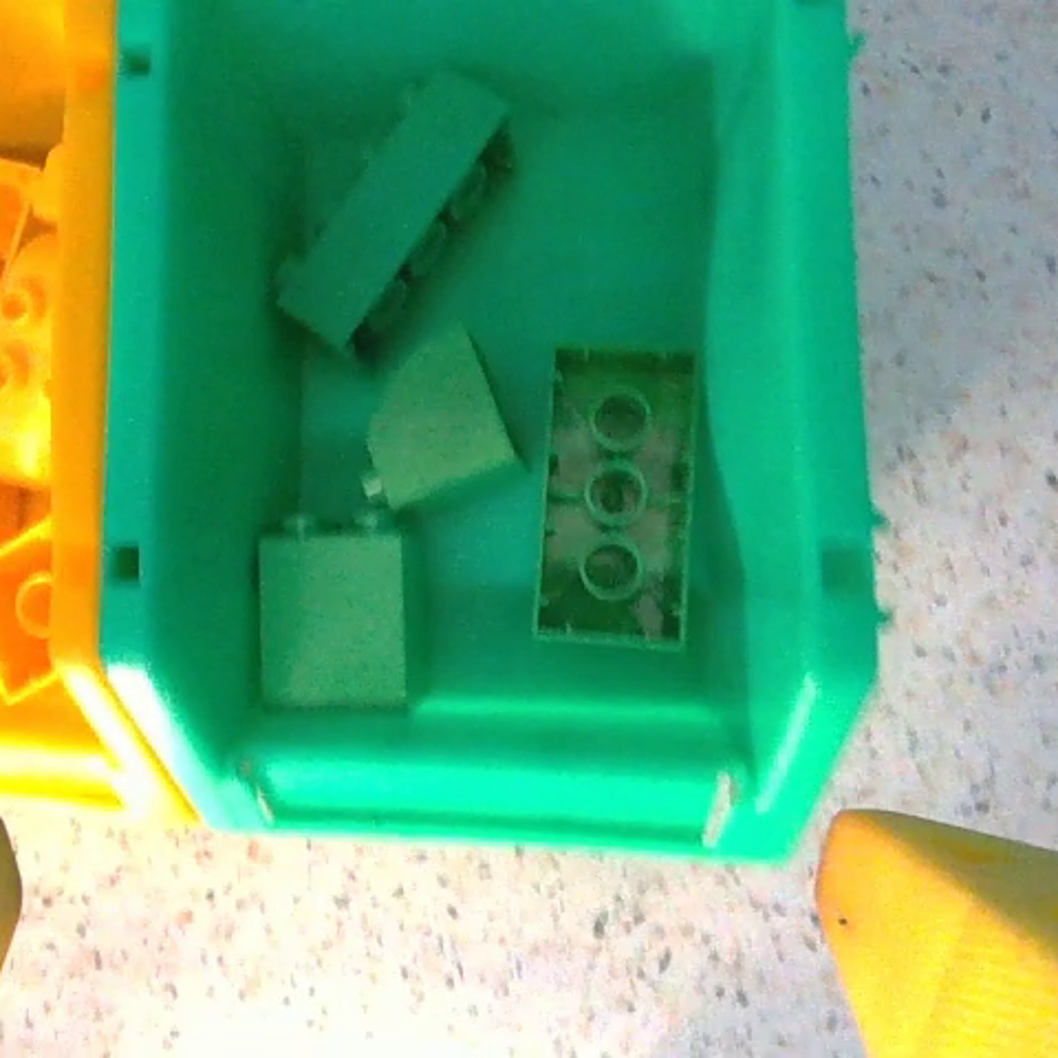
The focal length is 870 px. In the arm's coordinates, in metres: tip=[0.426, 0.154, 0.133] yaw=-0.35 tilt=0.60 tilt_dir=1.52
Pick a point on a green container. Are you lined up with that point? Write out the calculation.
Green container: at (671, 208)
Going straight down, the gripper lands at: (490, 761)
Gap right in the picture: about 0.042 m
Gap up in the picture: about 0.125 m
Picture right, in the arm's axes = (cos(yaw), sin(yaw)) = (cos(-0.35), sin(-0.35)) = (0.939, -0.343)
Picture up, in the arm's axes = (-sin(yaw), cos(yaw)) = (0.343, 0.939)
Move = gap right * picture right + gap up * picture up = 0.042 * (0.939, -0.343) + 0.125 * (0.343, 0.939) = (0.082, 0.103) m
Goal = tip + move = (0.426, 0.154) + (0.082, 0.103) = (0.508, 0.257) m
Distance to move = sqrt(0.082^2 + 0.103^2) = 0.132 m
Lined up (within 0.02 m)? 0.132 >= 0.02, so no
